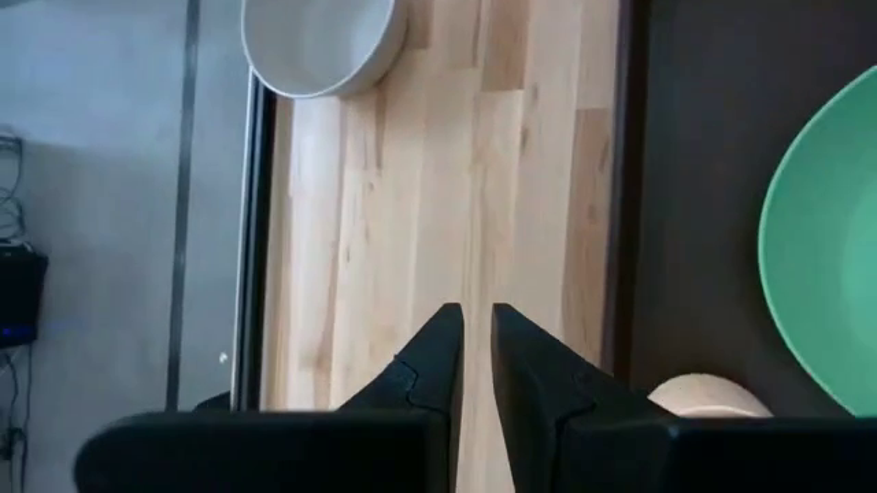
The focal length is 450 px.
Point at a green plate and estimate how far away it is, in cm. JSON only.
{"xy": [817, 233], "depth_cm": 28.7}
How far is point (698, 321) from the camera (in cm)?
32.2
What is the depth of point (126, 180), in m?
1.97
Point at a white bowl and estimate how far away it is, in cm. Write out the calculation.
Location: (321, 43)
Endpoints: (244, 49), (399, 49)
Apparent span = 399 - 244 = 155 px
True span: about 14.9 cm
Distance from the camera = focal length * true span / apparent span = 450 * 14.9 / 155 = 43.3 cm
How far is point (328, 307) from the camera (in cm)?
45.7
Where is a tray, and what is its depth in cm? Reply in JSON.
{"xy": [735, 66], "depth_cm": 31.7}
